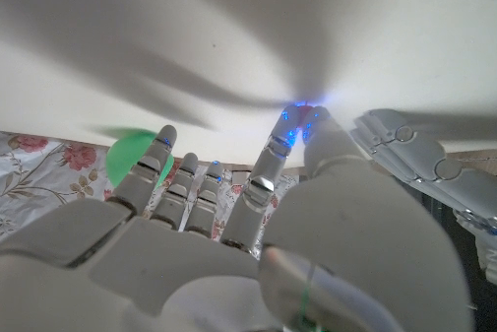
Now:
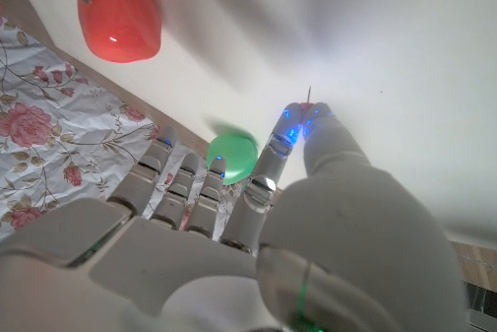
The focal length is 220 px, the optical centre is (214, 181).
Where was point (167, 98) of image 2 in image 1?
[30, 123]
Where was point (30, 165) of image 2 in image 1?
out of view
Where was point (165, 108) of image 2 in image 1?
[44, 133]
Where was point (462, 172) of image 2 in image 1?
[375, 105]
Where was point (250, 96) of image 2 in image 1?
[98, 97]
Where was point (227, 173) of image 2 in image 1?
hidden
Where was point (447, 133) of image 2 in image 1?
[337, 71]
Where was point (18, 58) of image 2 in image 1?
out of view
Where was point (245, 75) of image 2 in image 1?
[61, 77]
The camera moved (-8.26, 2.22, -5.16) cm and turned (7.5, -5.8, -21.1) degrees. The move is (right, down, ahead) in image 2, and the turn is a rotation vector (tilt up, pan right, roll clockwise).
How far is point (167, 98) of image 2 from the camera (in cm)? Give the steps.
Same point in image 1: (30, 123)
Lens distortion: small, but non-square pixels can throw off triangulation
Estimated depth: about 32.9 cm
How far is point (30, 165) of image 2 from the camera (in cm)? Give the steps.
Same point in image 1: out of view, so can't triangulate
Estimated depth: about 44.4 cm
